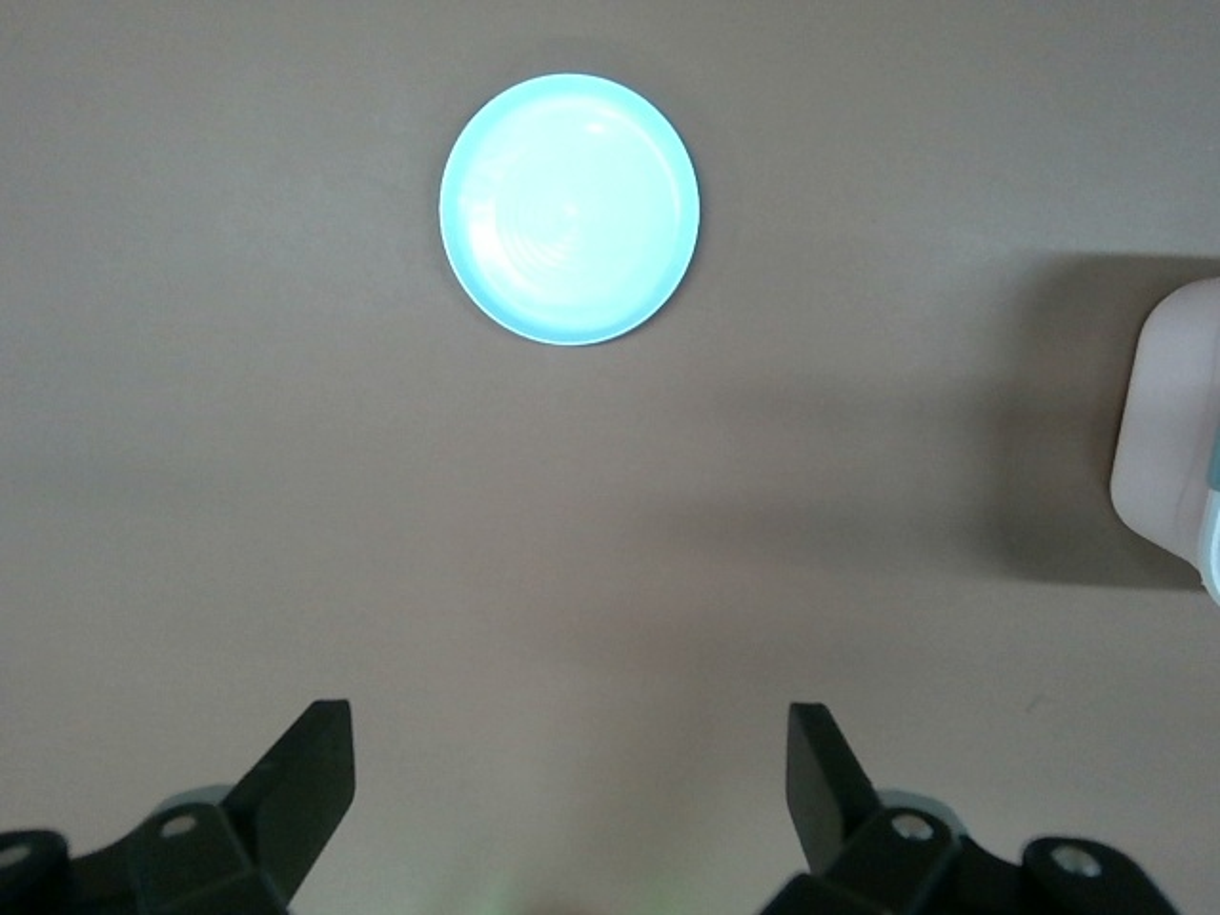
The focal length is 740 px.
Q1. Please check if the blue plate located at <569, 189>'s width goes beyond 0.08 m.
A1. Yes.

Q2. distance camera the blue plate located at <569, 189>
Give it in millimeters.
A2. 536

